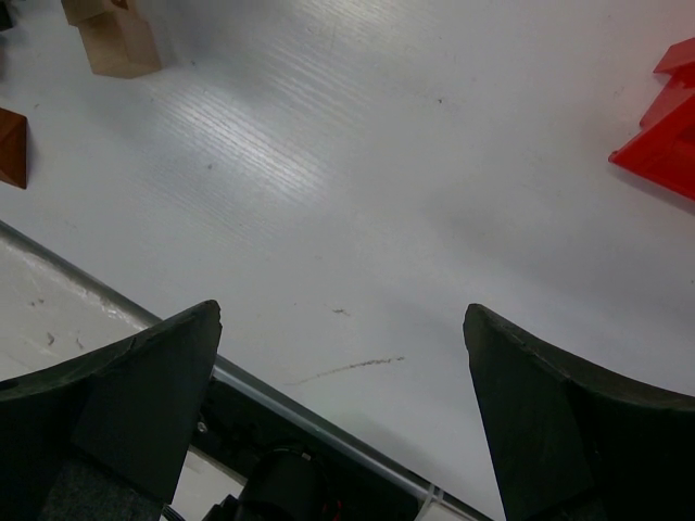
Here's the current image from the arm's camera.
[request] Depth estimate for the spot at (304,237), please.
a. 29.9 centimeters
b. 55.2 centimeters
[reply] a
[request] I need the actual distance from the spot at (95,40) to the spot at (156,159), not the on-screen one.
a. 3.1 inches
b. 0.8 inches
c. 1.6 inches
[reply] a
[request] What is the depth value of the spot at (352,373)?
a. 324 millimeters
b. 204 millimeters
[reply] a
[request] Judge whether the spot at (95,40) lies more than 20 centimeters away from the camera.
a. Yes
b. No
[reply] a
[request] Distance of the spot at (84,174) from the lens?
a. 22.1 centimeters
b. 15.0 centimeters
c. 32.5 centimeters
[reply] c
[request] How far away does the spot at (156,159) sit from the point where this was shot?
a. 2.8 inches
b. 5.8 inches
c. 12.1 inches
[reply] c
